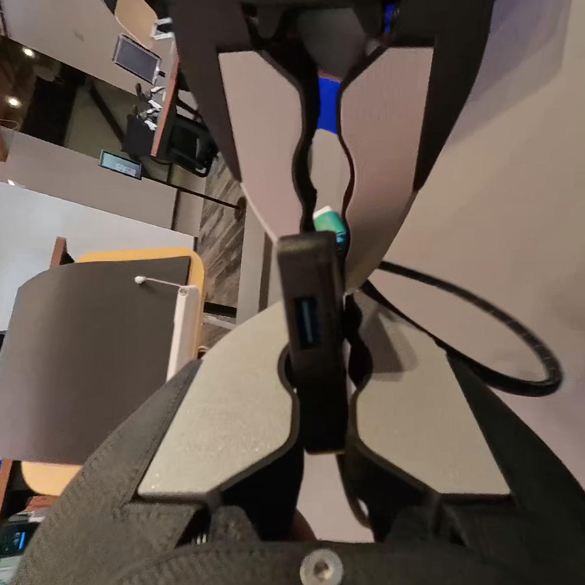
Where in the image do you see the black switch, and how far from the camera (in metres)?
[314,316], 0.084 metres

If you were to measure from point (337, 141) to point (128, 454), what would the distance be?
0.575 meters

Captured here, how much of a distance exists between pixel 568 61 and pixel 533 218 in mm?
117

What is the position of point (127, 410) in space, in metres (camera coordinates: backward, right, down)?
(-0.468, -0.212, 0.158)

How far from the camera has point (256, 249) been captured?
80.7cm

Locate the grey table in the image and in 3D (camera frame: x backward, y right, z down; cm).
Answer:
(565, 179), at (-24.1, 19.4, -7.9)

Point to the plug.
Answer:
(331, 225)

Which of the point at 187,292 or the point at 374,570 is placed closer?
the point at 374,570

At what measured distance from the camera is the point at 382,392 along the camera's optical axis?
80 mm

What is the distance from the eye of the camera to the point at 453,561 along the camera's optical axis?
44 mm

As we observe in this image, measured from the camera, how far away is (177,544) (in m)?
0.054

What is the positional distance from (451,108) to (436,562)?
0.117 meters

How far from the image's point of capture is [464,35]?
100 mm

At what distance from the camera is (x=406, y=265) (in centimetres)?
36.5

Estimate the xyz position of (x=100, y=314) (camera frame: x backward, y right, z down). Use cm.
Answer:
(-53.6, -27.2, 3.8)

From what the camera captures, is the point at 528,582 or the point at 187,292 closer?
the point at 528,582

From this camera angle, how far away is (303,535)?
28.5 cm

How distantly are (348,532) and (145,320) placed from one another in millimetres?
373

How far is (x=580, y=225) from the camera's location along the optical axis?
8.80 inches

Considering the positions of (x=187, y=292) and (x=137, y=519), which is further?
(x=187, y=292)
